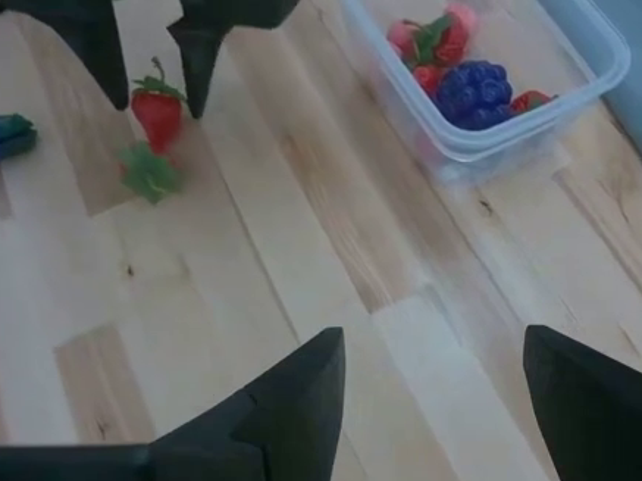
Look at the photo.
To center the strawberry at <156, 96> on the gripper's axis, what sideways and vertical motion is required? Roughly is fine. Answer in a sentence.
For the TCP to aim directly at the strawberry at <156, 96>, the required in-plane correction is 17 cm left and 5 cm up.
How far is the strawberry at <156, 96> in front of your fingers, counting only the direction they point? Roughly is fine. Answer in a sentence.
Moving straight along its axis, the tool tip reaches the level of the strawberry at <156, 96> after 24 cm.
